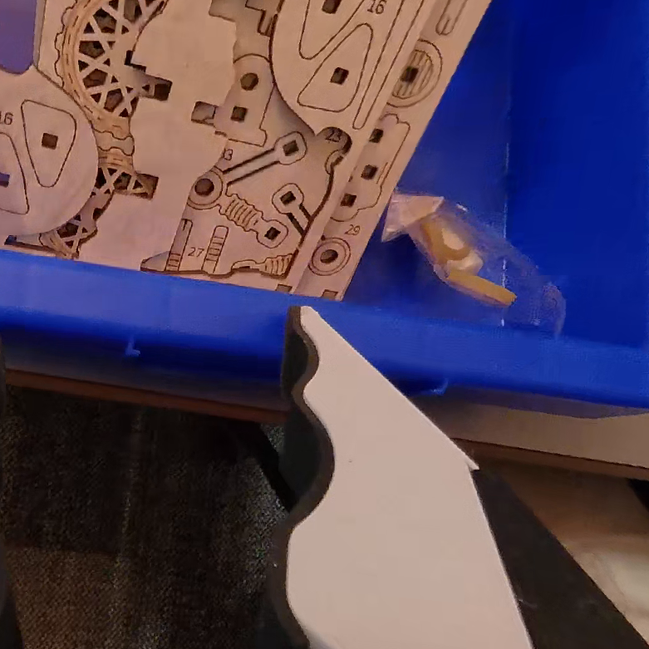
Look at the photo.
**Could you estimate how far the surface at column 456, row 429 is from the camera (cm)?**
23.2

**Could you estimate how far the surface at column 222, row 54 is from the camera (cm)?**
15.8

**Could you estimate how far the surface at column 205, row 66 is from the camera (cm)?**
15.9

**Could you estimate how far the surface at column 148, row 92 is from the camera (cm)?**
15.9

